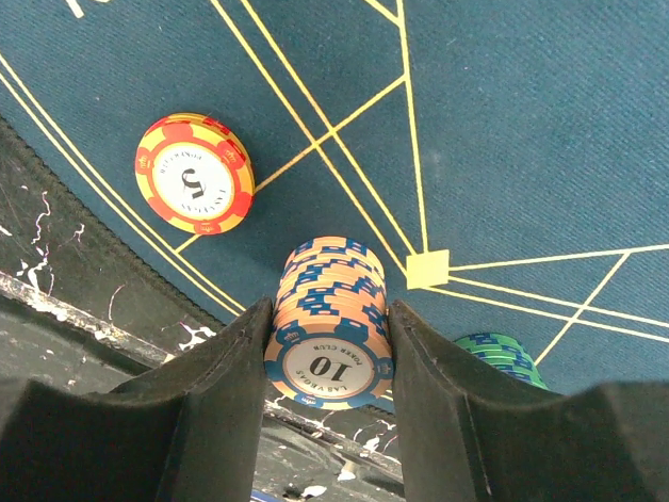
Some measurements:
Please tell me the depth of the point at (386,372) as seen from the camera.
12.8 cm

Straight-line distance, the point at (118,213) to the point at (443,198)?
12.2 cm

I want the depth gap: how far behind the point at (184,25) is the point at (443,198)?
2.2 cm

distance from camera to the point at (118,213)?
16.0 cm

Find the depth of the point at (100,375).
23.3 cm

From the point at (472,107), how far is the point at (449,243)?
4.9 cm

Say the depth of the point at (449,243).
15.3 cm

